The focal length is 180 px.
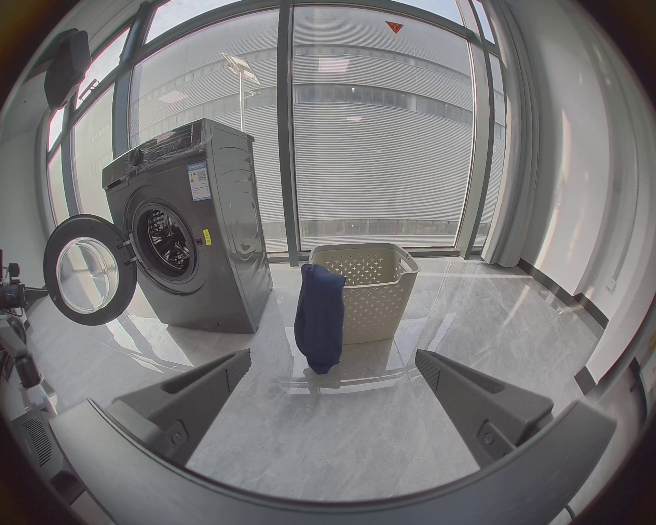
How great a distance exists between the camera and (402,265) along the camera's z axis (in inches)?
27.43

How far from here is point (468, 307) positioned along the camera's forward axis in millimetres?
843

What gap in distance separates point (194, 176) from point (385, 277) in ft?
2.73

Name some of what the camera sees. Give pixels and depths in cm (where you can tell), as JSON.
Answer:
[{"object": "curtain", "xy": [519, 151]}, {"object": "blue garment", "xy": [319, 319], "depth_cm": 52.6}, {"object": "basket", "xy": [369, 286], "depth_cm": 54.5}]

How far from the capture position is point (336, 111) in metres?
0.94

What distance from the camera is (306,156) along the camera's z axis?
107.8cm

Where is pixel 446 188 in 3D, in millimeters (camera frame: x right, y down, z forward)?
(974, -607, 1227)

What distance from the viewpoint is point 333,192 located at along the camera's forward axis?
121.5 cm

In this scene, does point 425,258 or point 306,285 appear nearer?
point 306,285

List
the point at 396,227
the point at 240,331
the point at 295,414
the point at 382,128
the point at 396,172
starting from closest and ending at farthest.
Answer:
the point at 295,414, the point at 240,331, the point at 382,128, the point at 396,172, the point at 396,227

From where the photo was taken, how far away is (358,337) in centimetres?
67.6

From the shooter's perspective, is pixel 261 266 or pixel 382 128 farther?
pixel 382 128

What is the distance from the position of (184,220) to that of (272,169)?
30.69 inches

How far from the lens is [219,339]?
705 millimetres

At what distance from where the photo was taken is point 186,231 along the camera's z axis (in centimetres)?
49.4

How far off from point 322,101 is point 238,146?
0.75 meters

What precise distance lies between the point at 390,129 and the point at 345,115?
323mm

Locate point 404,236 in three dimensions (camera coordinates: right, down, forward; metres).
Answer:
(0.647, -0.219, 1.423)
